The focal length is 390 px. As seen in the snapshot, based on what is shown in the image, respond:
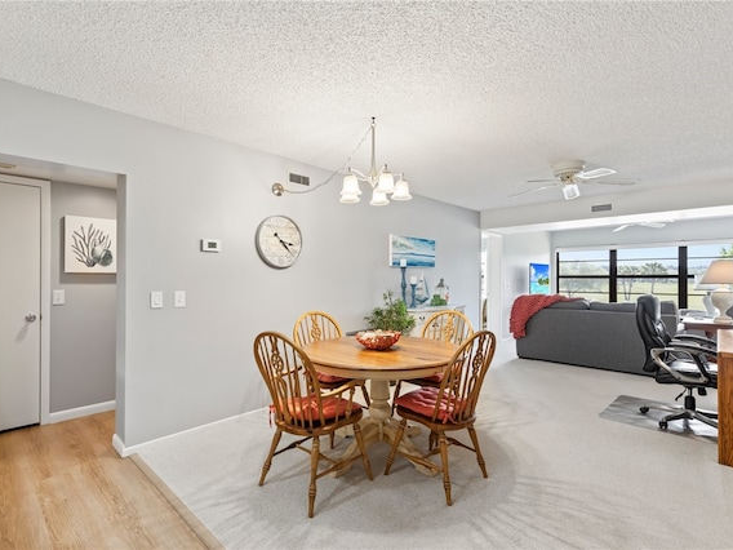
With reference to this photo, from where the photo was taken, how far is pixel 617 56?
2035mm

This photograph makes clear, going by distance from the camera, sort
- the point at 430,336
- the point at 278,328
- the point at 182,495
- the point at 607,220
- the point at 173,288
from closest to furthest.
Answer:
the point at 182,495
the point at 173,288
the point at 278,328
the point at 430,336
the point at 607,220

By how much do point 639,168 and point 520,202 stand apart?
1765 millimetres

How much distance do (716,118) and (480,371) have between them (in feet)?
8.56

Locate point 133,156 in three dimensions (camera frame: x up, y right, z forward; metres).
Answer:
(0.83, -1.65, 2.72)

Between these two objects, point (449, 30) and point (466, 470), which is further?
point (466, 470)

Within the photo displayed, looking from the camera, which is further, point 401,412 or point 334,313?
point 334,313

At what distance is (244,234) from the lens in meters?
3.34

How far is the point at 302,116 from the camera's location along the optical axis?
277 cm

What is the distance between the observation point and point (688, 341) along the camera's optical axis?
375cm

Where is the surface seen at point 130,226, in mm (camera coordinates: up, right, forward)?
(339, -1648, 2692)

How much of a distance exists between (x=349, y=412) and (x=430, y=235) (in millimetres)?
3642

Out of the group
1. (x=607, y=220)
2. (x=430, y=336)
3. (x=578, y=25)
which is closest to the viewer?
(x=578, y=25)

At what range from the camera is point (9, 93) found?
225 cm

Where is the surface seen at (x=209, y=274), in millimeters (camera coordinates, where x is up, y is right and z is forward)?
(6, -1269, 3120)

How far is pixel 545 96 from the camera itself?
248 centimetres

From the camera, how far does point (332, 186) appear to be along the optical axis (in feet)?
13.4

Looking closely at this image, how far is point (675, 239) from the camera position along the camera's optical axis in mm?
7602

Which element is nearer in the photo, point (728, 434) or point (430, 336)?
point (728, 434)

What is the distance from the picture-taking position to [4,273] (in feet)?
9.92

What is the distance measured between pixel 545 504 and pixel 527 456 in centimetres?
55

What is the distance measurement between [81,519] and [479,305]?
5.58 meters

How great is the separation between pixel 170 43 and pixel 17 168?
2.07 m
